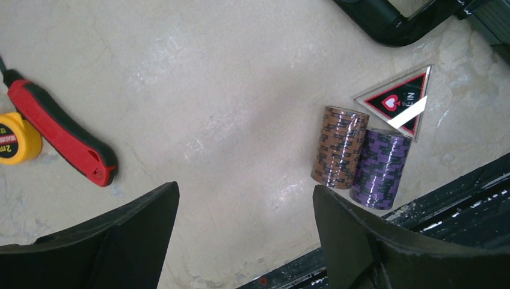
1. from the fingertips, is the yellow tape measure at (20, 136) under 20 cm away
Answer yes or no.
No.
